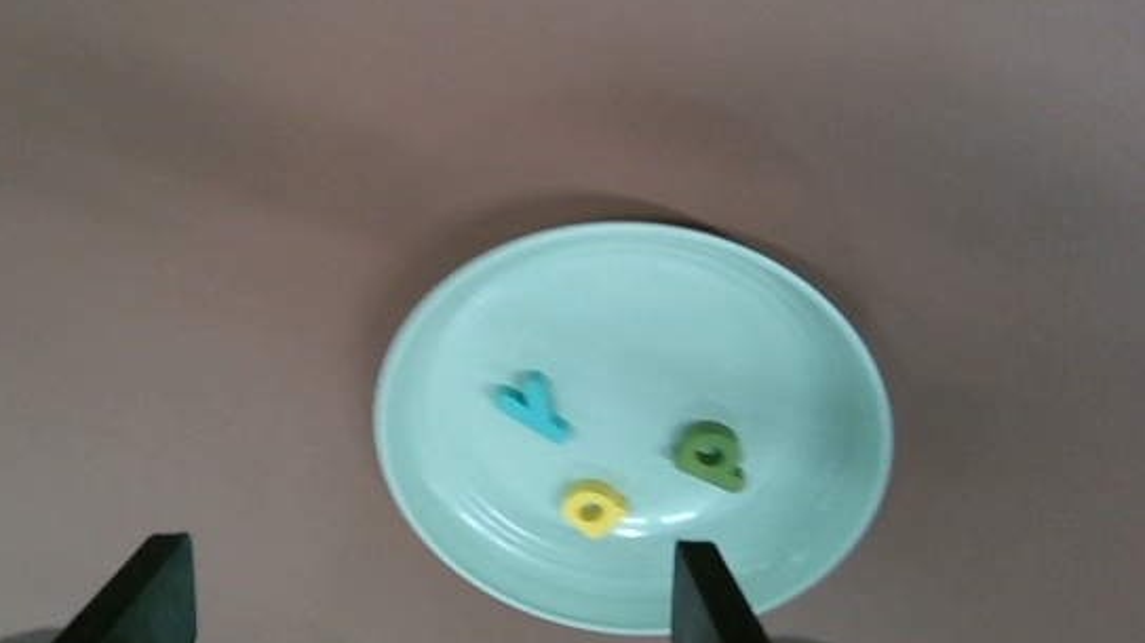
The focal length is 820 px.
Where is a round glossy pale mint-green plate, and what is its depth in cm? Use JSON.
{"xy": [661, 329], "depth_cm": 31.8}
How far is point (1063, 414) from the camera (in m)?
0.314
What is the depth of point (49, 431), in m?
0.400
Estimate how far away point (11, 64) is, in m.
0.318
